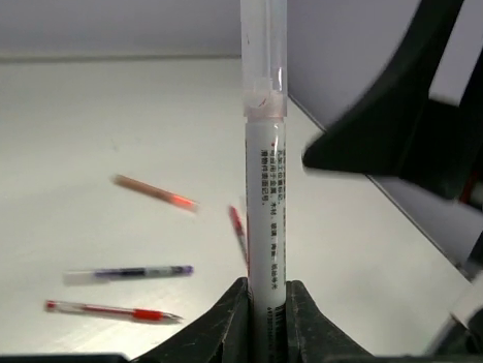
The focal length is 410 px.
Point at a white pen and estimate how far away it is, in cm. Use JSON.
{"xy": [263, 4], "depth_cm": 9.9}
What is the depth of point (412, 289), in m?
0.690
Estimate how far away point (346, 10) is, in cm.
82.6
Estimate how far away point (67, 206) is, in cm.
47.9
